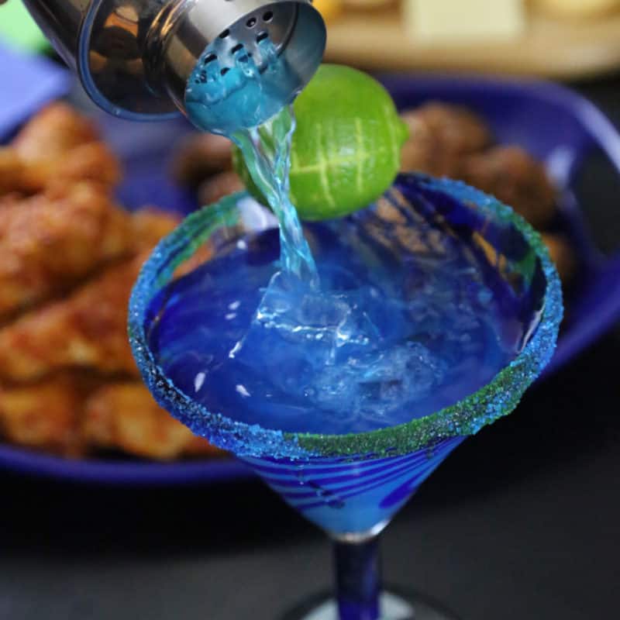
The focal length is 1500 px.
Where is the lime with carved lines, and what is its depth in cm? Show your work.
Position in the image: (340, 143)
Edge pixels: (312, 219), (366, 75)
Size in pixels = √((366 - 312)² + (219 - 75)²) = 154 px
Physical size ≈ 4.6 cm
Distance = focal length · physical size / size in pixels = 1500 · 4.6 / 154 = 44.8 cm
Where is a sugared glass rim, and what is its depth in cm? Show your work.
Position in the image: (342, 443)
Edge pixels: (135, 353), (550, 353)
Size in pixels = 550 - 135 = 415 px
Physical size ≈ 11.3 cm
Distance = focal length · physical size / size in pixels = 1500 · 11.3 / 415 = 40.8 cm
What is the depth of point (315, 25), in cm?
40.8
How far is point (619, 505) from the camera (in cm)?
56.3
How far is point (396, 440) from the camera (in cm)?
39.2
